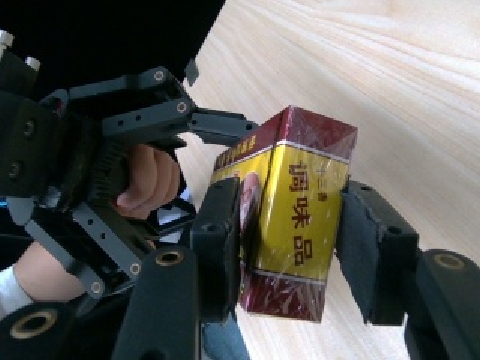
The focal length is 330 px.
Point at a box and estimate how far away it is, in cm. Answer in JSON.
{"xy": [288, 161], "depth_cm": 8.7}
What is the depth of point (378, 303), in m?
0.077
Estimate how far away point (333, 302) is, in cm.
19.5
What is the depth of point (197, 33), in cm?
96.8
